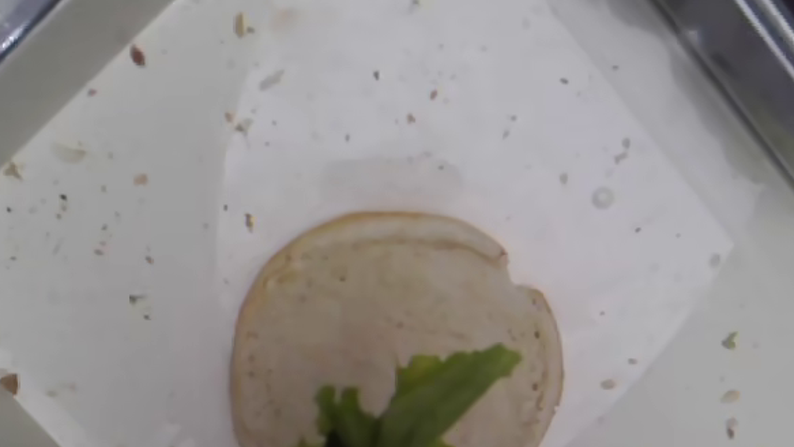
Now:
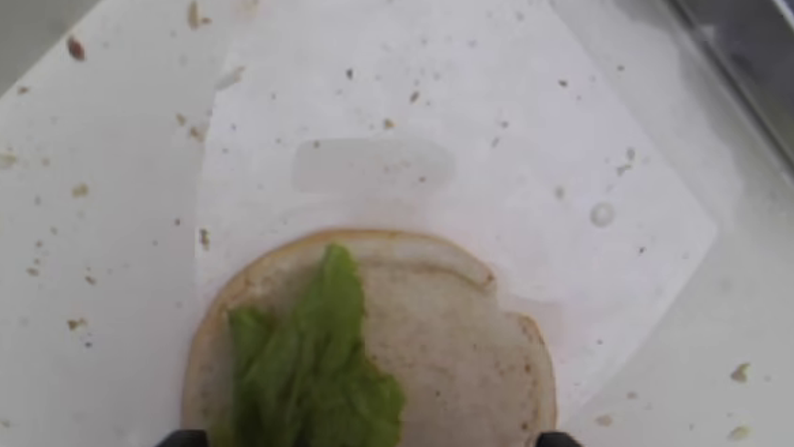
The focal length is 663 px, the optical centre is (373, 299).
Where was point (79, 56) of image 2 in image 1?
[140, 62]
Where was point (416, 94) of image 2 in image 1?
[434, 93]
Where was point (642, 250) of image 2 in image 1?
[638, 229]
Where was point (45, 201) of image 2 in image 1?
[110, 189]
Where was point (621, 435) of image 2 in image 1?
[623, 398]
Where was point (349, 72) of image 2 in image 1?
[376, 74]
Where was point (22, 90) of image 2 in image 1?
[91, 92]
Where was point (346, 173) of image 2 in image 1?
[373, 163]
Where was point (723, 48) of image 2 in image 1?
[705, 49]
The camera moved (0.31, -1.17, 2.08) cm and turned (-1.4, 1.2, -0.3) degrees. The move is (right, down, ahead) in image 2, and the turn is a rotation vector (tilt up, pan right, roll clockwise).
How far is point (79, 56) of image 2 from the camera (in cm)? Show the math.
Match in image 1: (140, 62)
Lens distortion: small
With the camera's turn undone = (140, 62) rotated by (1.4, -1.2, 0.3) degrees = (123, 40)
Parallax in x = 123 - 79 = 44 px
Pixels from centre = 123 - 373 = -250 px
Depth = (focal length * move right - pixels from centre * move ahead) / parallax = (663 * 0.31 - (-250) * 2.08) / 44 = (205.53 - (-520)) / 44 = 725.53 / 44 = 16.5 cm
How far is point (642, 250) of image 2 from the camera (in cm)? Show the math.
Match in image 1: (638, 229)
Lens distortion: small
With the camera's turn undone = (638, 229) rotated by (1.4, -1.2, 0.3) degrees = (623, 215)
Parallax in y = 215 - 250 = -35 px
Pixels from centre = 215 - 299 = -84 px
Depth = (focal length * move down - pixels from centre * move ahead) / parallax = (663 * (-1.17) - (-84) * 2.08) / (-35) = (-775.71 - (-174.72)) / (-35) = -600.99 / (-35) = 17.2 cm
